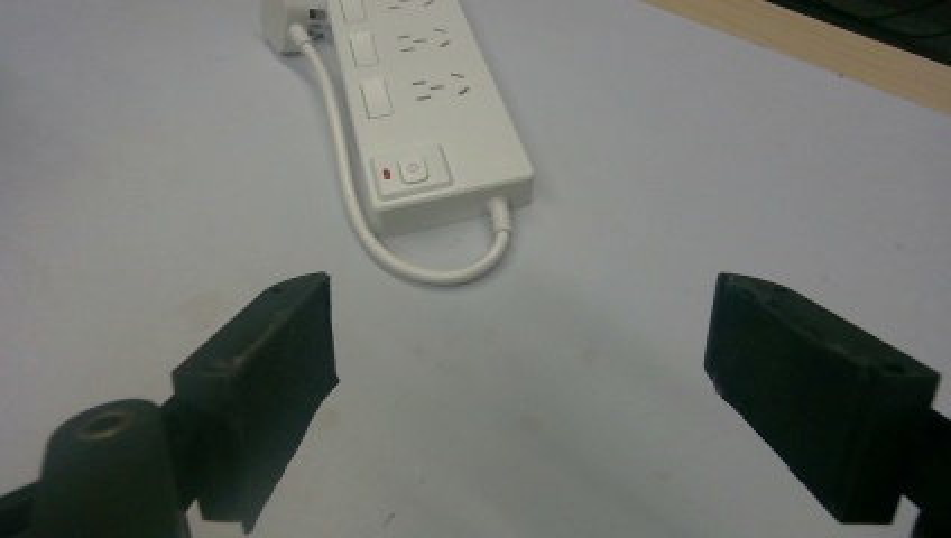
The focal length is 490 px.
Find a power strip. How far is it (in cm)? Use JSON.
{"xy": [440, 151], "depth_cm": 25.5}
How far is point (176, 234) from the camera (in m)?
0.260
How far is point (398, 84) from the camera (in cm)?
28.2
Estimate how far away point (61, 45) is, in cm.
33.3
